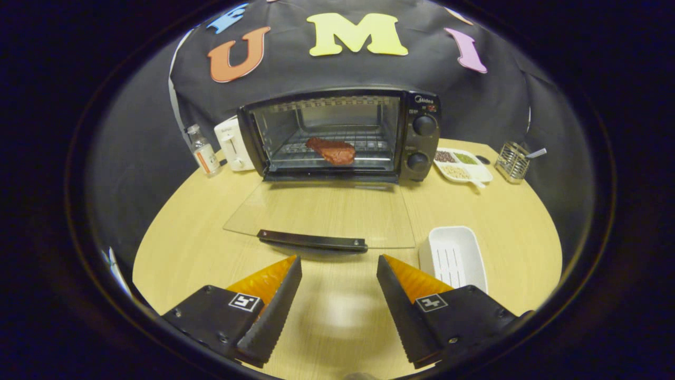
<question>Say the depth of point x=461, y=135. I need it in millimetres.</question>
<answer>I'd say 573 mm.</answer>
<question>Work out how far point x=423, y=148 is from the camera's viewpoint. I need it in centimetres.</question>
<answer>I'd say 25 cm.</answer>
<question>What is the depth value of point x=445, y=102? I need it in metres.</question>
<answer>Point x=445, y=102 sits about 0.49 m away.</answer>
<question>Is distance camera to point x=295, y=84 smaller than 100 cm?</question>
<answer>Yes.</answer>
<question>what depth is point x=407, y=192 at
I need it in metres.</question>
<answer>It's about 0.31 m away.</answer>
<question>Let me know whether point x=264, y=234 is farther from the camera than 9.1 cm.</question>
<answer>Yes.</answer>
